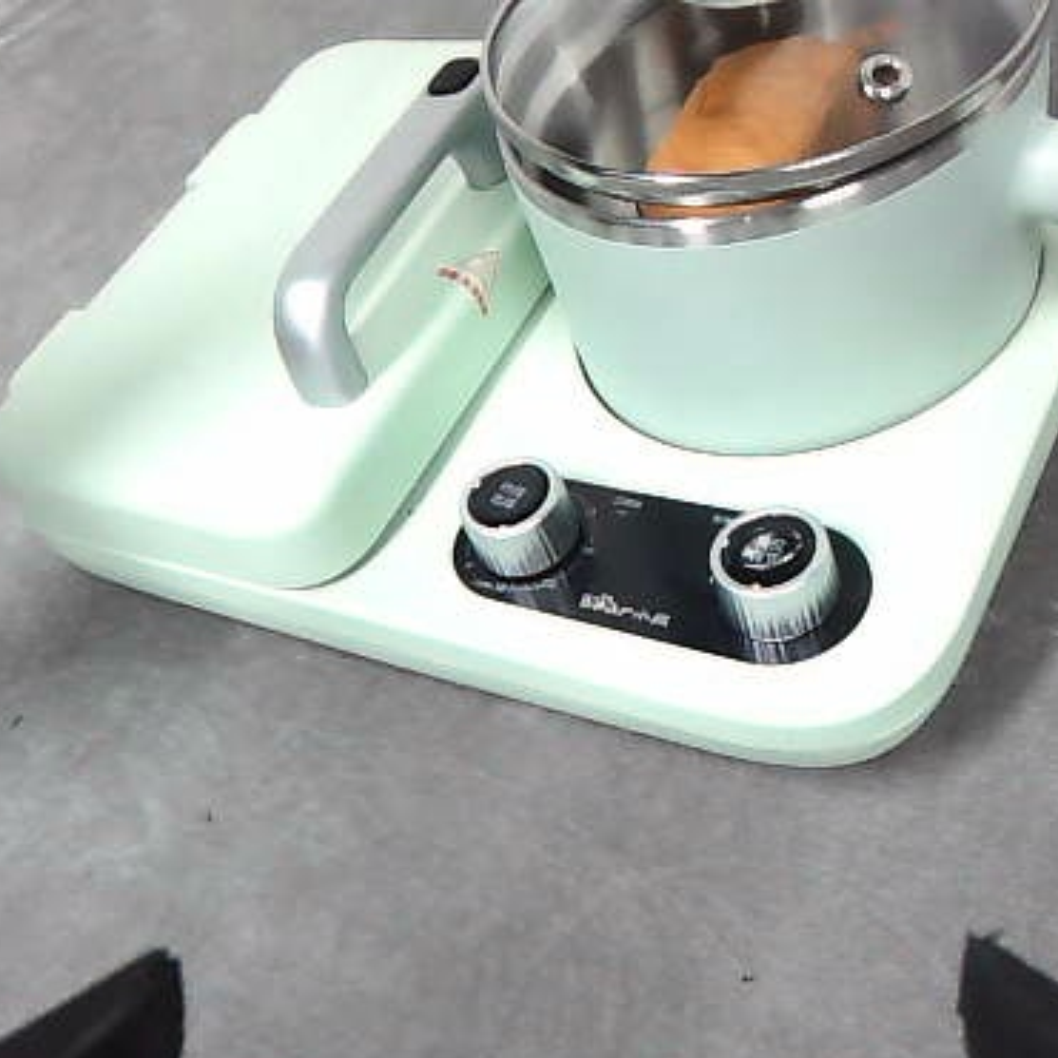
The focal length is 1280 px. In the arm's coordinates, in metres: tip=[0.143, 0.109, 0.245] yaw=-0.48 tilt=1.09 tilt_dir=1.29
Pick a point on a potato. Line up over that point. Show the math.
Potato: pixel (759, 106)
Where the gripper would land: below the image
Error right in the image ≈ 0.024 m
Error up in the image ≈ 0.293 m
Image right, in the arm's axes = (cos(yaw), sin(yaw)) = (cos(-0.48), sin(-0.48)) = (0.887, -0.462)
Image up, in the arm's axes = (-sin(yaw), cos(yaw)) = (0.462, 0.887)
Move = error right * image right + error up * image up = 0.024 * (0.887, -0.462) + 0.293 * (0.462, 0.887) = (0.157, 0.249) m
Goal = tip + move = (0.143, 0.109) + (0.157, 0.249) = (0.300, 0.358) m
Distance to move = sqrt(0.157^2 + 0.249^2) = 0.294 m
Lined up before the move (within 0.02 m)? 0.294 >= 0.02, so no
